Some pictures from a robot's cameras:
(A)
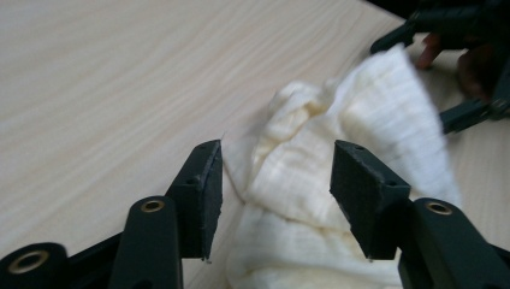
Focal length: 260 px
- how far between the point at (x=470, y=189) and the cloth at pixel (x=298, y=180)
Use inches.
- around 5.4 inches
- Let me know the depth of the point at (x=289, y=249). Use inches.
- around 5.7 inches
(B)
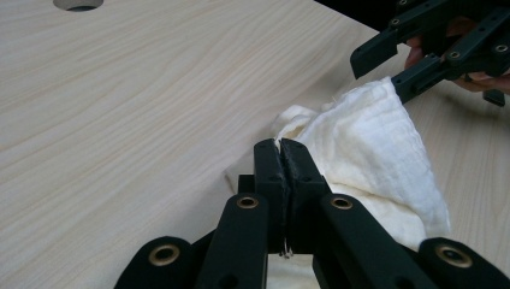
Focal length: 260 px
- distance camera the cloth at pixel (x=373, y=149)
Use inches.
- around 5.0 inches
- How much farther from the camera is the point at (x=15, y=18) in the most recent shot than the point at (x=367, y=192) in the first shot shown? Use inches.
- 7.0 inches
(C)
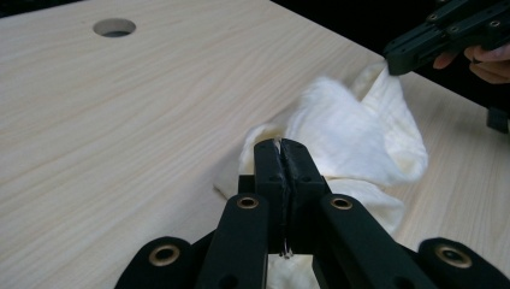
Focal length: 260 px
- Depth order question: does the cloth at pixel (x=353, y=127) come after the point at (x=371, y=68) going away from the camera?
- no
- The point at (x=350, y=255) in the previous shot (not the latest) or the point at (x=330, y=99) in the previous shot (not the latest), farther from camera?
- the point at (x=330, y=99) in the previous shot (not the latest)
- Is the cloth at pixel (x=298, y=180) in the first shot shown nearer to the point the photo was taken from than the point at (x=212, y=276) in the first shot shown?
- no
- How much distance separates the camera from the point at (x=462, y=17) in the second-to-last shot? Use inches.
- around 8.2 inches
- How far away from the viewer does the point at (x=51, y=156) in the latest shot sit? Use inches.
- around 7.9 inches
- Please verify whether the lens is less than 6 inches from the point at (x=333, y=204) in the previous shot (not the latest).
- yes
